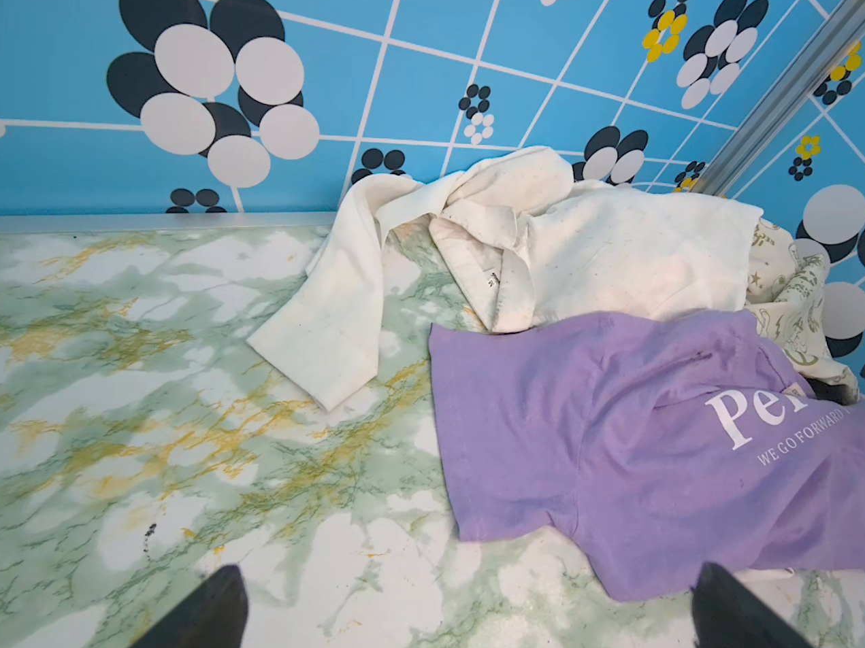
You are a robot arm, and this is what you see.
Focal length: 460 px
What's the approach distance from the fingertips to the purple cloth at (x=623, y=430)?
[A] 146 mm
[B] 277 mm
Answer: [B]
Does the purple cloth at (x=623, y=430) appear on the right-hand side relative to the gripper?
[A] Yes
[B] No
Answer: [A]
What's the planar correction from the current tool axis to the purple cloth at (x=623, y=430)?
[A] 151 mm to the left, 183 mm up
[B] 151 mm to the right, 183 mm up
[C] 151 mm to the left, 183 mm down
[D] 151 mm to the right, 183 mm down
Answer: [D]
